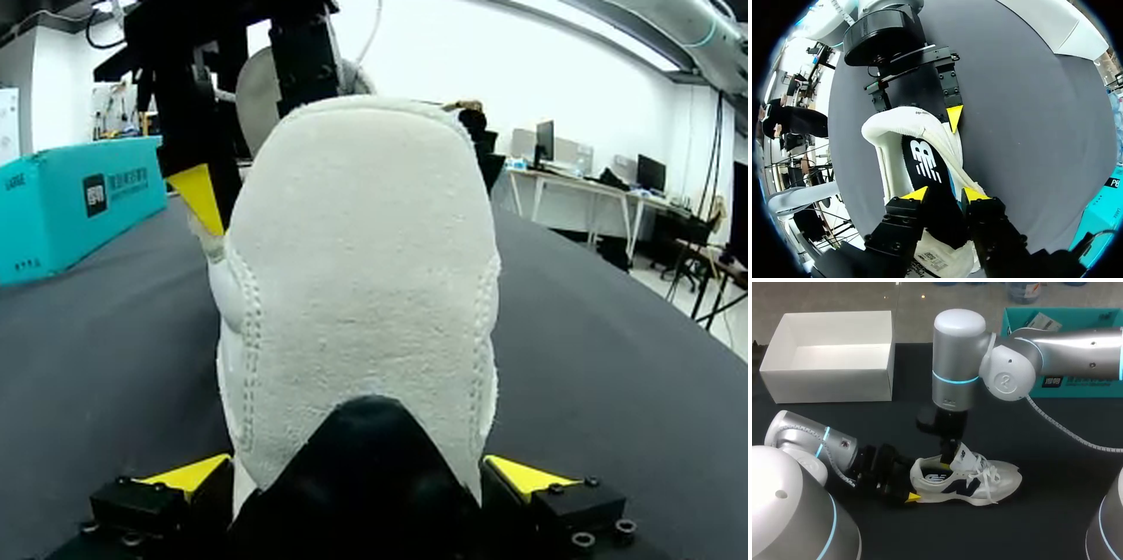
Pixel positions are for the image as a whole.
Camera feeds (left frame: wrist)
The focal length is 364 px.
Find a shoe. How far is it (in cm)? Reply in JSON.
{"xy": [363, 250], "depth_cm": 7.1}
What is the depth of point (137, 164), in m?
0.50
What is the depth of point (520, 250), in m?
0.40
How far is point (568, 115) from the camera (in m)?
2.82
